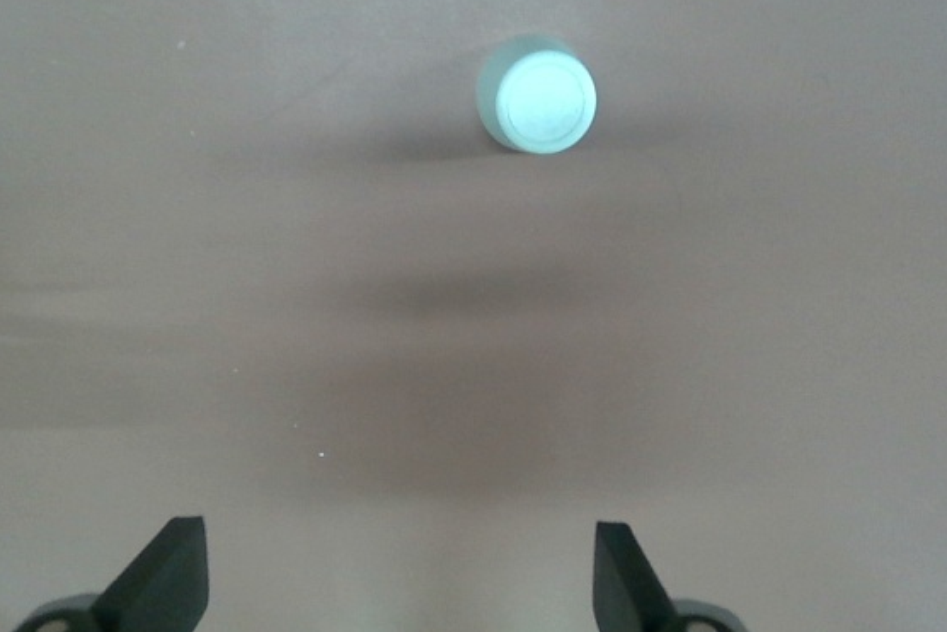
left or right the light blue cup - Right.
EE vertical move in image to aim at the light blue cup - Up.
